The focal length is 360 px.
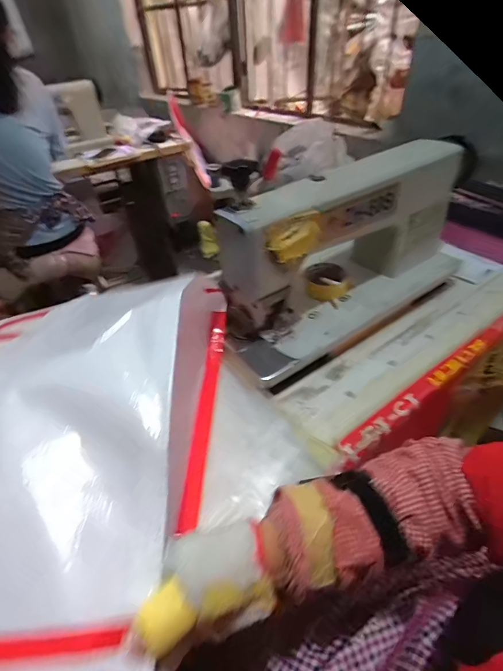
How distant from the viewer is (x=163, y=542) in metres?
0.261

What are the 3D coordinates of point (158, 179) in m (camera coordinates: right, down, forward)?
(-0.512, -0.861, 1.966)

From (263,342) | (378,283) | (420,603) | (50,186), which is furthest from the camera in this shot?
(50,186)

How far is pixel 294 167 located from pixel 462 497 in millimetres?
1358

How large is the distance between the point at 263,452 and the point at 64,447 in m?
0.238

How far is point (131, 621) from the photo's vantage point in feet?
0.763

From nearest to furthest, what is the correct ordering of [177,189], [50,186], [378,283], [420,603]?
[420,603] < [378,283] < [50,186] < [177,189]

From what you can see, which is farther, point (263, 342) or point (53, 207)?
point (53, 207)

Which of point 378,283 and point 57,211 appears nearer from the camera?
point 378,283

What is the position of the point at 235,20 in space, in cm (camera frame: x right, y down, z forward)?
(-9.4, -181.1, 205.0)

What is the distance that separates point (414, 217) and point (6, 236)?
150.0 cm

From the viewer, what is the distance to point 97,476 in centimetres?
27.0

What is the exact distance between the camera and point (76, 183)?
1.882 metres

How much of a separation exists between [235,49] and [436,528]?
2649 millimetres

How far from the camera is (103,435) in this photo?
28.1cm

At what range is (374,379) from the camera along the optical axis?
550 mm

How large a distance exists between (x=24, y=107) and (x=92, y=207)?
918mm

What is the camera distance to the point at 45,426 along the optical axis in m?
0.280

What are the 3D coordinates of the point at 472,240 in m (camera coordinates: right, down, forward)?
(0.500, -0.214, 0.807)

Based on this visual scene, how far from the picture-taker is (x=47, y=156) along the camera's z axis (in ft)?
4.311

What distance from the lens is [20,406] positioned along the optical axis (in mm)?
289

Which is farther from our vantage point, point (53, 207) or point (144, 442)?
point (53, 207)

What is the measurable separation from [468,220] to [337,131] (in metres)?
1.159
